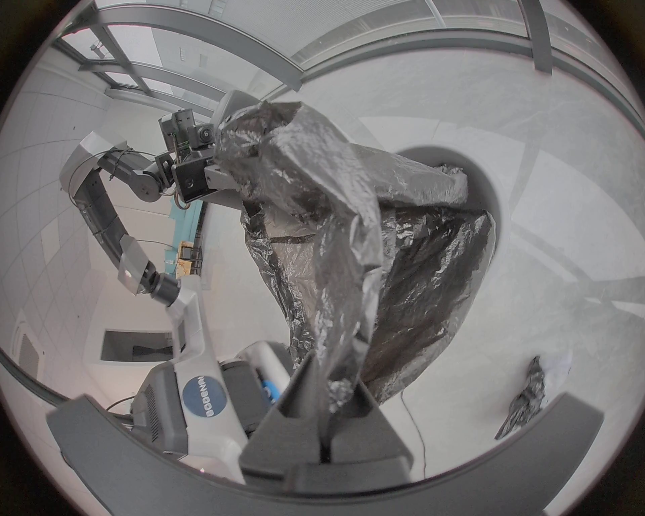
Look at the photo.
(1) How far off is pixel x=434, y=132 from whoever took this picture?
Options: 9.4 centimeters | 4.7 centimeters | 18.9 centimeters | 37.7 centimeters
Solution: 37.7 centimeters
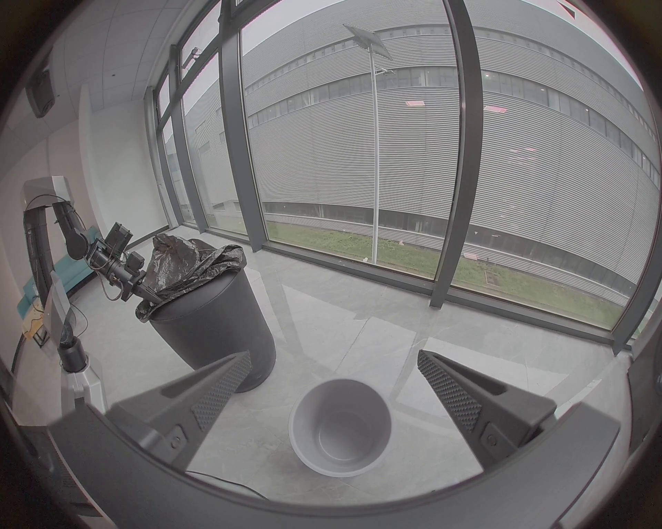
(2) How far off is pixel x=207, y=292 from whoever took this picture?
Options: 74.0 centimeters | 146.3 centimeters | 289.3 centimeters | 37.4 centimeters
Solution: 37.4 centimeters
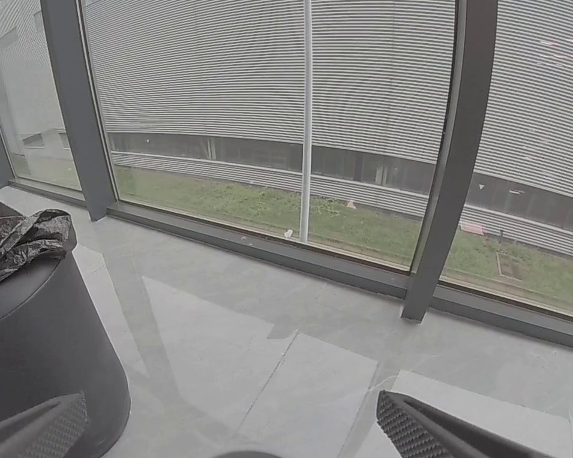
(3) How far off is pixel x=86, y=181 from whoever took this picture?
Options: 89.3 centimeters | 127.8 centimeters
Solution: 127.8 centimeters
